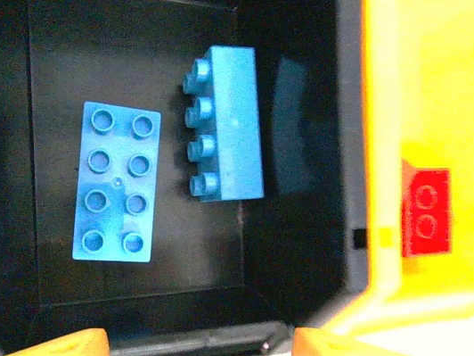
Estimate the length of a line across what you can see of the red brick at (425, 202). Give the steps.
Physical size ≈ 4.7 cm
Opposite edges: (425, 169), (425, 254)
Size in pixels = 254 - 169 = 85 px
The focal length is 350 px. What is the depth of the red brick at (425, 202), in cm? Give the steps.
Depth = focal length * physical size / size in pixels = 350 * 4.7 / 85 = 19.4 cm
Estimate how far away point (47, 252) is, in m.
0.153
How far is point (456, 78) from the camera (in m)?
0.187
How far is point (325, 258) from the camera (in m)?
0.117
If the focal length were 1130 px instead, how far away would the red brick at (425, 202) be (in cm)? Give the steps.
Depth = focal length * physical size / size in pixels = 1130 * 4.7 / 85 = 62.5 cm
